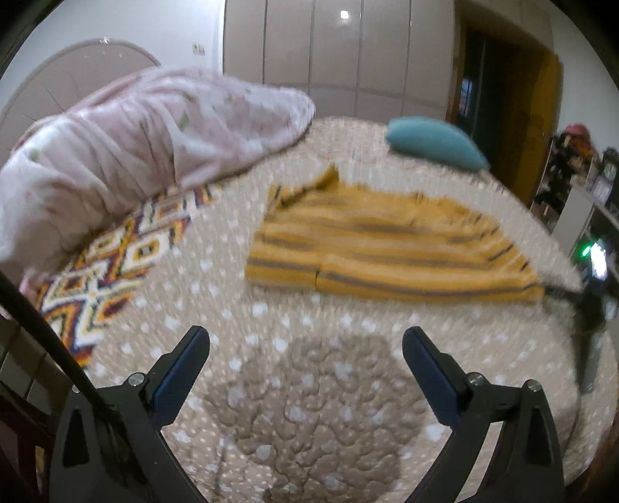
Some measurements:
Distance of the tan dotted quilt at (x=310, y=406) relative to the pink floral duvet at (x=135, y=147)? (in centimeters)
51.0 centimeters.
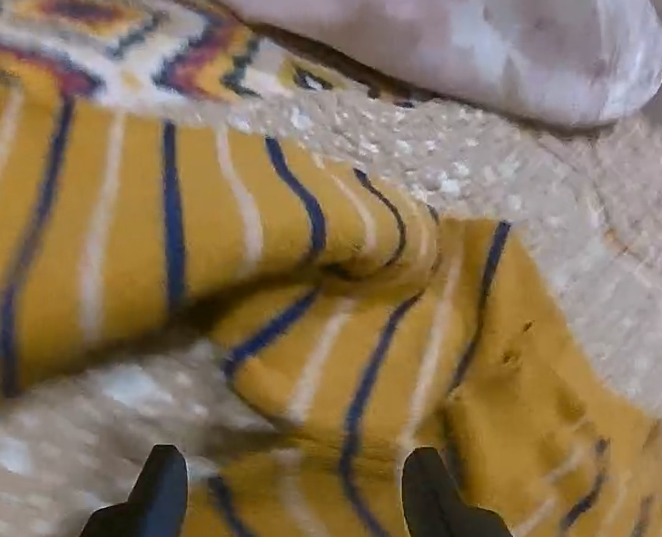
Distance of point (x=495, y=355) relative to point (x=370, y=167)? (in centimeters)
11.1 centimeters.
